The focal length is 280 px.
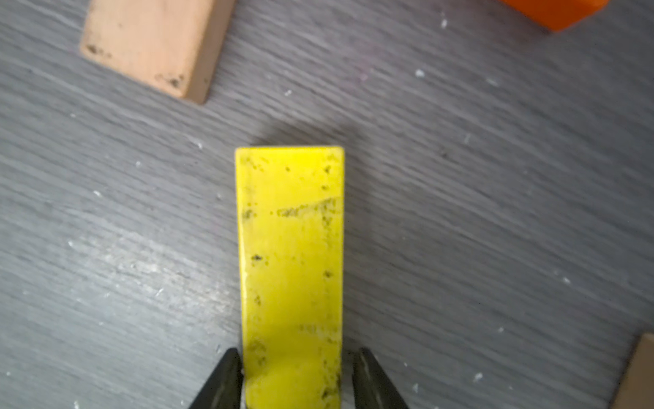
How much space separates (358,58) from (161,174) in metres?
0.070

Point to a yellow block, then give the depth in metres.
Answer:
[289, 252], 0.074 metres

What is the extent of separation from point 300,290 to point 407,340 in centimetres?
4.7

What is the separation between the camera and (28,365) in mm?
97

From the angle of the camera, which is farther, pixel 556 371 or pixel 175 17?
pixel 556 371

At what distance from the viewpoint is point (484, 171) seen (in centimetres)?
9.1

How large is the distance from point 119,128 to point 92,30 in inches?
1.04

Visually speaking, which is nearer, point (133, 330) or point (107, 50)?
point (107, 50)

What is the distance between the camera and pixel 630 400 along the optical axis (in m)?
0.100

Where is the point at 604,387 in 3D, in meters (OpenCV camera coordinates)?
(0.091, 0.056, 0.102)

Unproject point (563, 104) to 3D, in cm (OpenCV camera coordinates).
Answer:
(6.9, -2.8, 8.9)

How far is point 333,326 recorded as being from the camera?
78mm

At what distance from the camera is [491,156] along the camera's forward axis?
0.296 ft

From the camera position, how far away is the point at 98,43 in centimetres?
6.7

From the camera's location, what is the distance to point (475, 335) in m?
0.099

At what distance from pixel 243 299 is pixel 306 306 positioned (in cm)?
1.7

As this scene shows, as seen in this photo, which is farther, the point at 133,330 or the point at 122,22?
the point at 133,330

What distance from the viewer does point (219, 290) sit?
9.5cm
